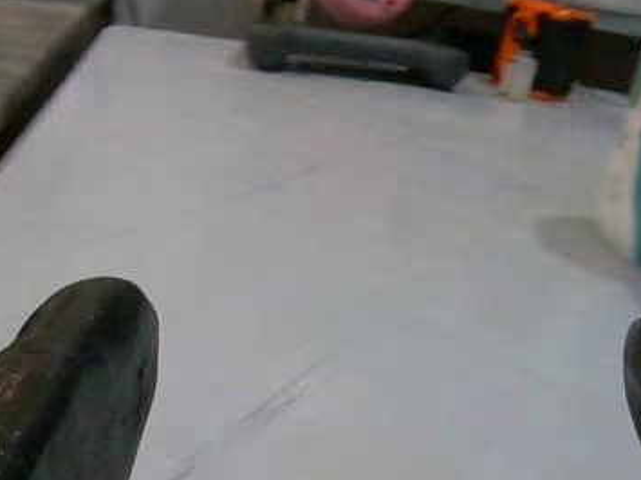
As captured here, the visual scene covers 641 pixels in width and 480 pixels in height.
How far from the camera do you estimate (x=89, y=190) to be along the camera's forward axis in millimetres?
340

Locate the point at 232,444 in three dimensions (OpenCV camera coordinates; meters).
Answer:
(-0.024, 0.055, 0.195)

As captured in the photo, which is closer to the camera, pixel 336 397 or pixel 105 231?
pixel 336 397

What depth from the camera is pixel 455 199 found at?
15.87 inches

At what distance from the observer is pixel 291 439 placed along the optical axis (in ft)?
0.659

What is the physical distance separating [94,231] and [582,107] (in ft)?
1.782

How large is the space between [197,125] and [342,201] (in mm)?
130

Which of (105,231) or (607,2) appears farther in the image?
(607,2)

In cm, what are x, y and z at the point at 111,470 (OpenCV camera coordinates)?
(-2.3, 2.5, 8.0)

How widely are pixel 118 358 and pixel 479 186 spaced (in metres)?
0.367

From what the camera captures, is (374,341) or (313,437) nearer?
(313,437)

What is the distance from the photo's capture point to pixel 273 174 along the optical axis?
0.396 m

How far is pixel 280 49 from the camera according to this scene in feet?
2.063

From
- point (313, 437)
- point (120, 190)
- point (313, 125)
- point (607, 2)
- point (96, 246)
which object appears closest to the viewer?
point (313, 437)

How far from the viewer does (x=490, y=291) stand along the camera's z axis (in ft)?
1.002

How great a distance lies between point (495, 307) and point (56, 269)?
16.9 centimetres

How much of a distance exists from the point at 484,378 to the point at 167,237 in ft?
0.468

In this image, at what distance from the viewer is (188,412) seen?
8.06 inches

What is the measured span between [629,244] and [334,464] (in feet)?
0.726

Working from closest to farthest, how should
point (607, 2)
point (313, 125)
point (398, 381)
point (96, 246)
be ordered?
point (398, 381), point (96, 246), point (313, 125), point (607, 2)

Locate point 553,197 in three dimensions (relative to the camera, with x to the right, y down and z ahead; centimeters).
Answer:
(13.9, -2.5, 43.1)

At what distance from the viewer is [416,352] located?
0.253 metres

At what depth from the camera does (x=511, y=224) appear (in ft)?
1.248
